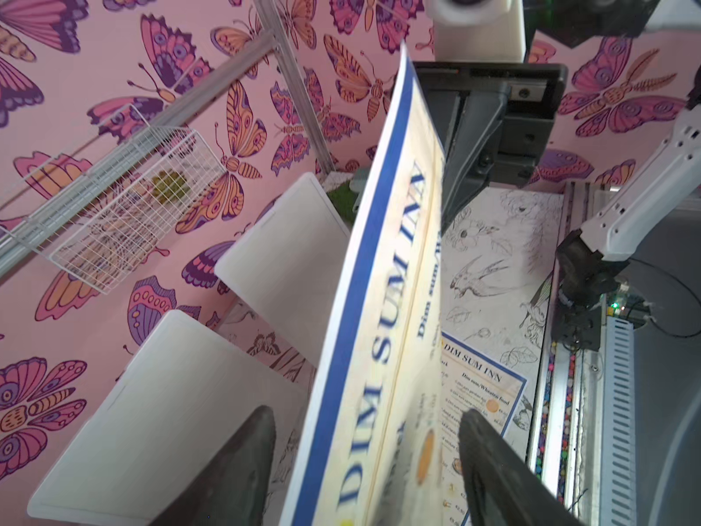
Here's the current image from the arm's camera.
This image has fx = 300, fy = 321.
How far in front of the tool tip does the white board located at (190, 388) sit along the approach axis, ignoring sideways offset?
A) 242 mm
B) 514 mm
A
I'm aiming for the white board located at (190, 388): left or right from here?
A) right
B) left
B
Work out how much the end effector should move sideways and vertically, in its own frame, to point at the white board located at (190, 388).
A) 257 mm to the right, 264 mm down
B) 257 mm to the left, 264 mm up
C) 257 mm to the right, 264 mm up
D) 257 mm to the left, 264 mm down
D
